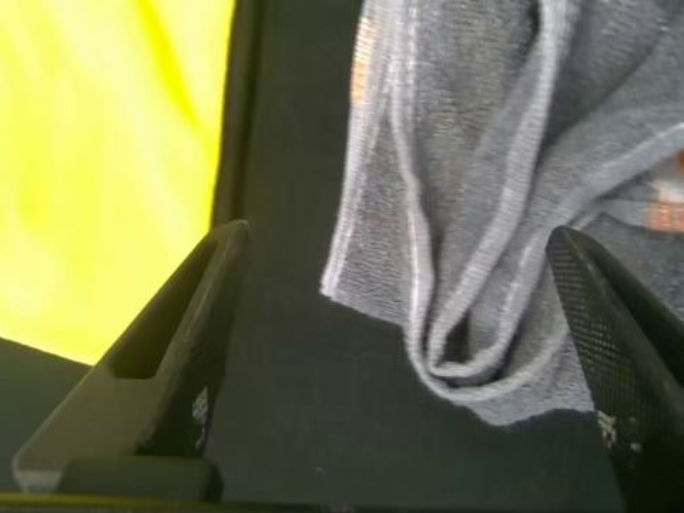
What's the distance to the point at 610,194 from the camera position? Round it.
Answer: about 16 cm
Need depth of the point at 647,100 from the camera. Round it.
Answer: about 15 cm
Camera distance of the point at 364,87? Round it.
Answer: about 18 cm
